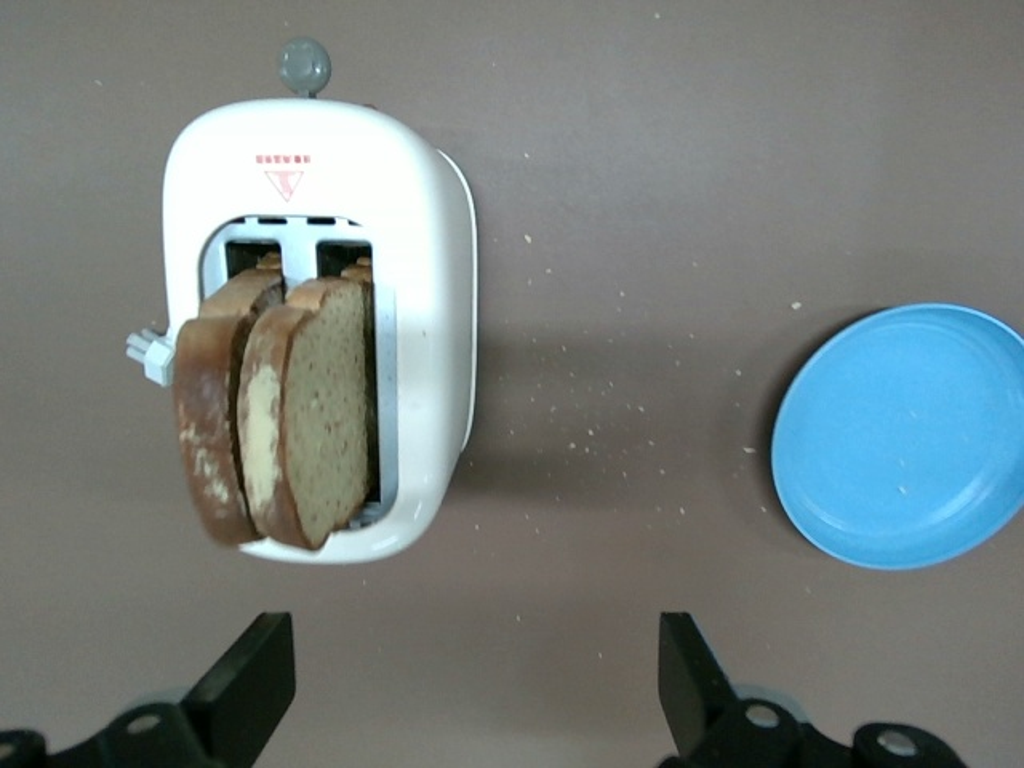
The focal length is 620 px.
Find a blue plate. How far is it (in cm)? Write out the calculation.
Location: (898, 444)
Edges: (897, 309), (897, 568)
Size in pixels = 568 - 309 = 259 px
Real size: about 19.5 cm
Depth = focal length * real size / size in pixels = 620 * 19.5 / 259 = 46.7 cm
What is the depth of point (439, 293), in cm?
28.7
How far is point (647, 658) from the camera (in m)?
0.51
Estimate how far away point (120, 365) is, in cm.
45.3
